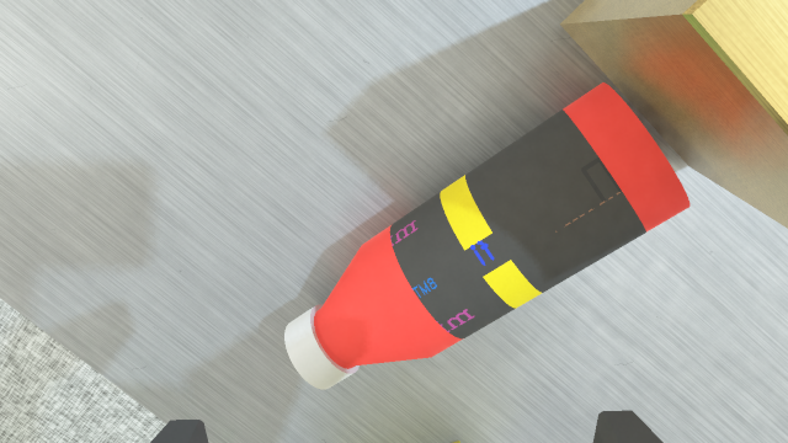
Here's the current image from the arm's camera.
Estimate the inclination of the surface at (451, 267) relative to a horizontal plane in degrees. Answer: 16
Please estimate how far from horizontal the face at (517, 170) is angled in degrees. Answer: 53
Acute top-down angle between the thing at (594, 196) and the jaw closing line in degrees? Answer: 35
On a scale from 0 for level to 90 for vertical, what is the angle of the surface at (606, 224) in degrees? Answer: 19
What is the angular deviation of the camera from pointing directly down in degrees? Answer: 19
